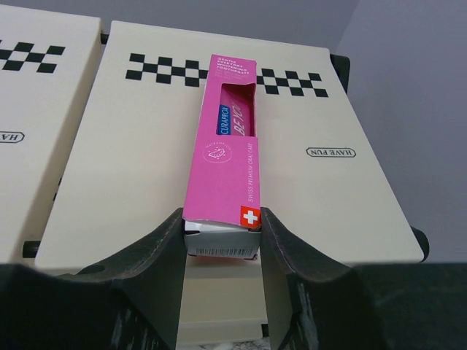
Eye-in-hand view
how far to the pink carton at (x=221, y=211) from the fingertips Close to 2 centimeters.
